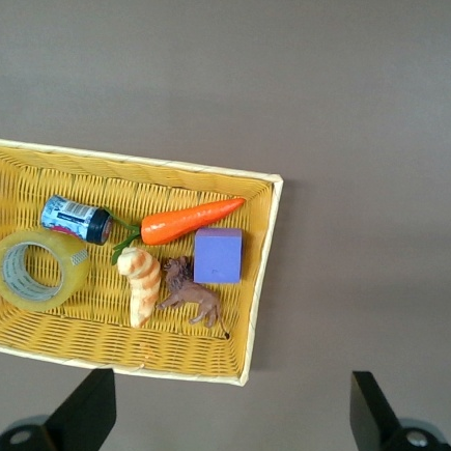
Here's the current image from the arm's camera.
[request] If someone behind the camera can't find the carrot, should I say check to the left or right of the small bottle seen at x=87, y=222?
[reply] right
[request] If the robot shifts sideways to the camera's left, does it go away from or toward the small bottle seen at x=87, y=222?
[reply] toward
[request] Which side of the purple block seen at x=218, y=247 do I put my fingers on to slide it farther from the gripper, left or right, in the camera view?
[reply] right
